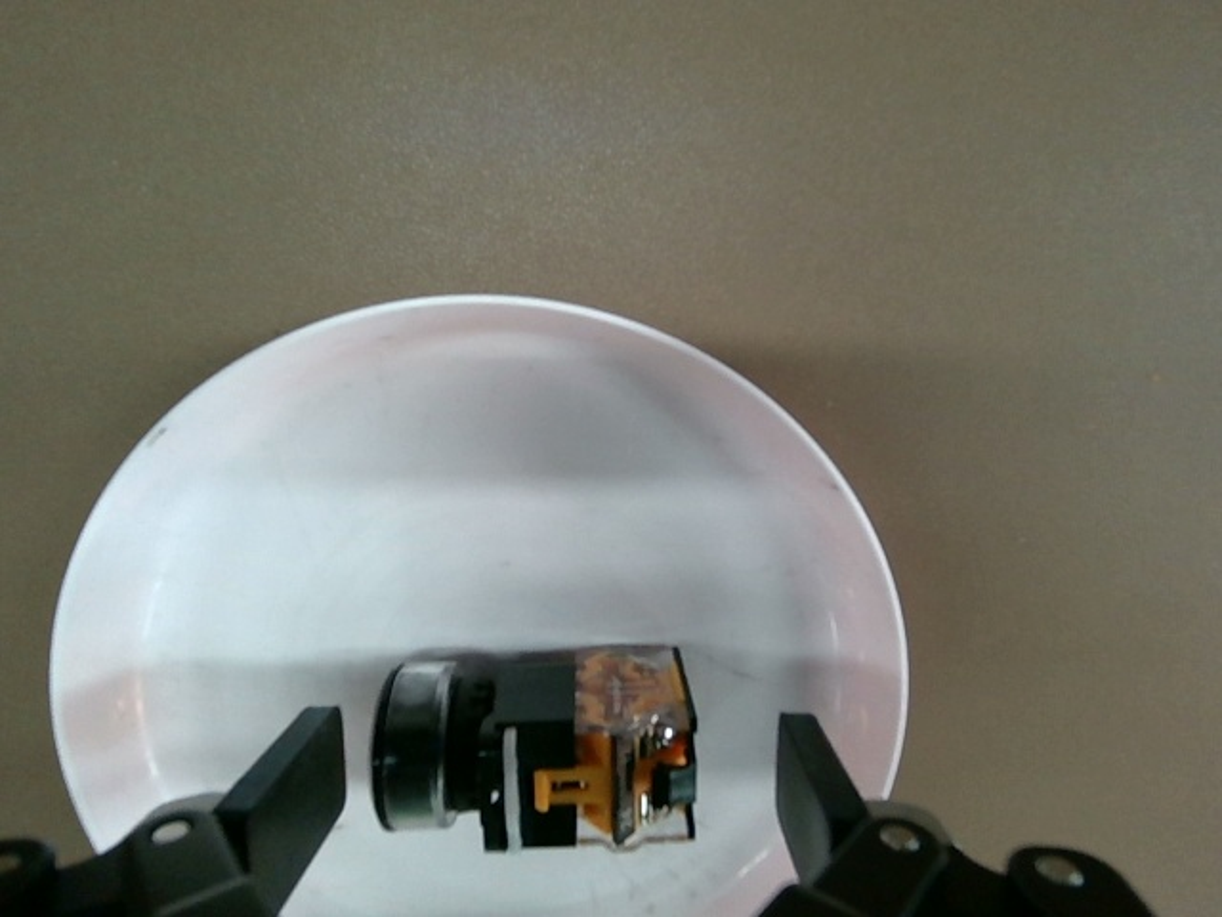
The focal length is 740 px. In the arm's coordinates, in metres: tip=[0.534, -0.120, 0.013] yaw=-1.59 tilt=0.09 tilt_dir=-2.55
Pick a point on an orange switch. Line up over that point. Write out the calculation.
Orange switch: at (545, 749)
Where the gripper would land: (567, 730)
Offset right in the image ≈ -0.004 m
Offset up in the image ≈ 0.006 m (measured in the arm's xy plane; from this camera angle, the point appears below the landing spot)
Image right, in the arm's axes = (cos(yaw), sin(yaw)) = (cos(-1.59), sin(-1.59)) = (-0.019, -1.000)
Image up, in the arm's axes = (-sin(yaw), cos(yaw)) = (1.000, -0.019)
Move = offset right * image right + offset up * image up = -0.004 * (-0.019, -1.000) + 0.006 * (1.000, -0.019) = (0.006, 0.004) m
New position = tip + move = (0.534, -0.120) + (0.006, 0.004) = (0.540, -0.116) m
Length of the move = sqrt(0.006^2 + 0.004^2) = 0.007 m
Already lined up (within 0.02 m)? 0.007 < 0.02, so yes
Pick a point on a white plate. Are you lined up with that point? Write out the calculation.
White plate: at (480, 316)
Where the gripper would land: (567, 730)
Offset right in the image ≈ -0.015 m
Offset up in the image ≈ 0.091 m
Image right, in the arm's axes = (cos(yaw), sin(yaw)) = (cos(-1.59), sin(-1.59)) = (-0.019, -1.000)
Image up, in the arm's axes = (-sin(yaw), cos(yaw)) = (1.000, -0.019)
Move = offset right * image right + offset up * image up = -0.015 * (-0.019, -1.000) + 0.091 * (1.000, -0.019) = (0.091, 0.013) m
New position = tip + move = (0.534, -0.120) + (0.091, 0.013) = (0.625, -0.107) m
Length of the move = sqrt(0.091^2 + 0.013^2) = 0.092 m
Lined up (within 0.02 m)? 0.092 >= 0.02, so no
